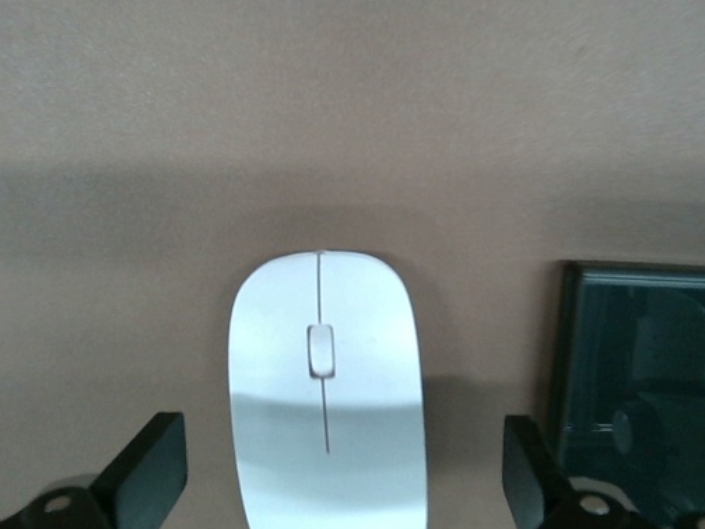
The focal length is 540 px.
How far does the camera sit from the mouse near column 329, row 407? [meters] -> 0.156 m
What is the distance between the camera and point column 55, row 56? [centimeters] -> 16.2 cm
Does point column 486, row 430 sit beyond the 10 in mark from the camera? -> No
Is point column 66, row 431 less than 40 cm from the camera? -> Yes
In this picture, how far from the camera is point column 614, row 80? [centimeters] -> 15.2 cm
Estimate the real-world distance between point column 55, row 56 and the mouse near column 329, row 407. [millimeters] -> 131 mm
